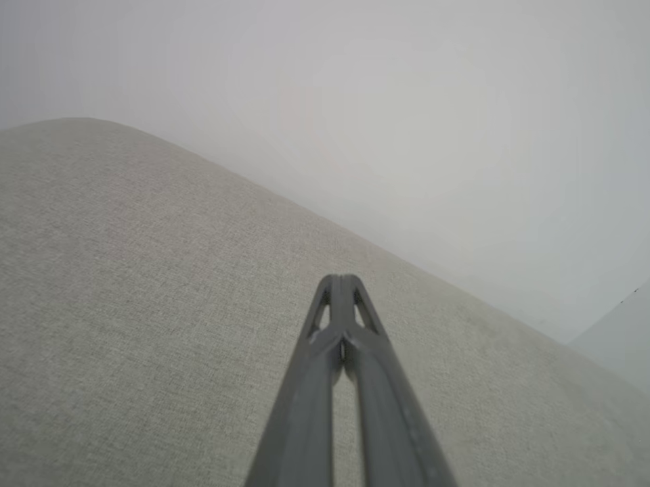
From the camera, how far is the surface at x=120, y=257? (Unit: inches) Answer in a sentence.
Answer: The range from the camera to the surface at x=120, y=257 is 9.8 inches.
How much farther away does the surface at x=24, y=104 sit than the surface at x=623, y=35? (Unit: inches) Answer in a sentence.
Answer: From the camera, the surface at x=24, y=104 is more distant than the surface at x=623, y=35 by 5.4 inches.
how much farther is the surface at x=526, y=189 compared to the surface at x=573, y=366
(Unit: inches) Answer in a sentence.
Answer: The difference in camera distance, the surface at x=526, y=189 minus the surface at x=573, y=366, is 6.3 inches.
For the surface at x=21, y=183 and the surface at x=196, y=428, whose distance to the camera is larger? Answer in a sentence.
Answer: Of the pair the surface at x=21, y=183 and the surface at x=196, y=428, the one farther out is the surface at x=21, y=183.
